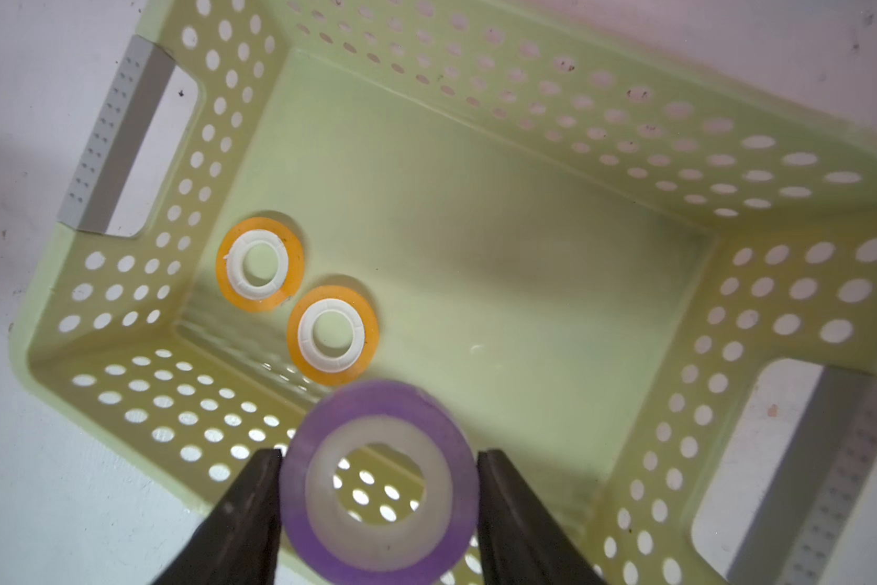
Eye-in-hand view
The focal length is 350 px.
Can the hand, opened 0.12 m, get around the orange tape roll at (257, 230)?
Yes.

